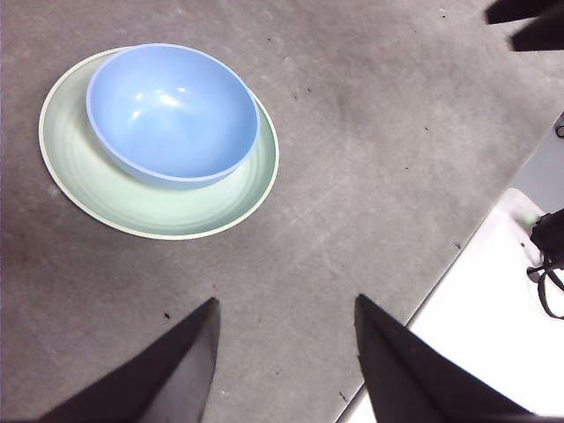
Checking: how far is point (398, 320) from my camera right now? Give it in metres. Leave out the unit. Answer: 0.38
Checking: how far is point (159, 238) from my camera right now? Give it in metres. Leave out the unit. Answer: 0.32
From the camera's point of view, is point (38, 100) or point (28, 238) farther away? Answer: point (38, 100)
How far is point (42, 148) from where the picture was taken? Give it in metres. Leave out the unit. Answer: 0.31
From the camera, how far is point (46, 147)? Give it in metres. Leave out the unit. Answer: 0.31
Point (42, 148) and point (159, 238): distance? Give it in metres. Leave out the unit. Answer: 0.11
